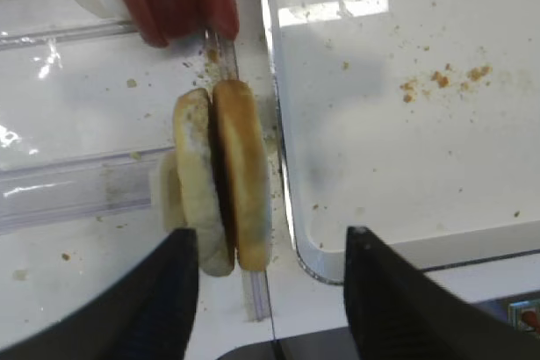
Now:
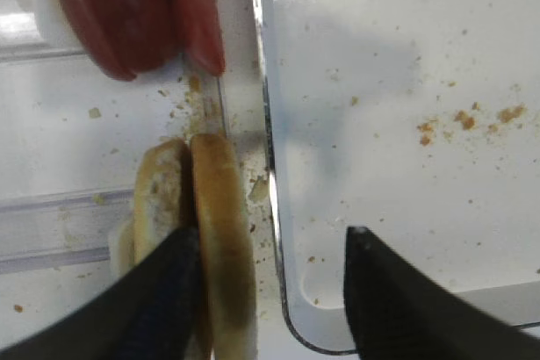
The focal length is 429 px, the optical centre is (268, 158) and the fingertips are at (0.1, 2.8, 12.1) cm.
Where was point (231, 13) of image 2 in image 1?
out of view
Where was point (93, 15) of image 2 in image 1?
out of view
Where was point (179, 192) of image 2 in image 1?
[207, 121]
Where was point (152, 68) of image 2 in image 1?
[181, 36]
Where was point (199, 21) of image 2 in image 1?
out of view
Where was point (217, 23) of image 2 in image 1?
out of view
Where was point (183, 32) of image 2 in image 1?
[205, 1]
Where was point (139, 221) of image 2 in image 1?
[178, 139]
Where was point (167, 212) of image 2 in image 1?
[199, 133]
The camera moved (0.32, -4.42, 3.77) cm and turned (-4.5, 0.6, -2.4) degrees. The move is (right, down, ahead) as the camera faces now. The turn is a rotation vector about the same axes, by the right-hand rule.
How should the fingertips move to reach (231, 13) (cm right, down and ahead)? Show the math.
Same point in image 1: out of view, so can't triangulate
Depth ≈ 20.1 cm
Right of the camera = (x − centre x) × depth / focal length = (231 − 268) × 20.1 / 429 = -1.7 cm
Down from the camera = (y − centre y) × depth / focal length = (13 − 158) × 20.1 / 429 = -6.8 cm
From the fingertips = (right, down, depth) − fingertips = (-1.7, -6.8, 20.1) − (0.1, 2.8, 12.1) = (-1.8, -9.6, 8.0) cm
Between the fingers? no
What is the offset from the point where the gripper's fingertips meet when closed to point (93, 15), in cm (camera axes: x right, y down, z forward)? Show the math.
Same point in image 1: out of view, so can't triangulate
Depth ≈ 14.4 cm
Right of the camera = (x − centre x) × depth / focal length = (93 − 268) × 14.4 / 429 = -5.9 cm
Down from the camera = (y − centre y) × depth / focal length = (15 − 158) × 14.4 / 429 = -4.8 cm
From the fingertips = (right, down, depth) − fingertips = (-5.9, -4.8, 14.4) − (0.1, 2.8, 12.1) = (-6.0, -7.6, 2.3) cm
Between the fingers? no
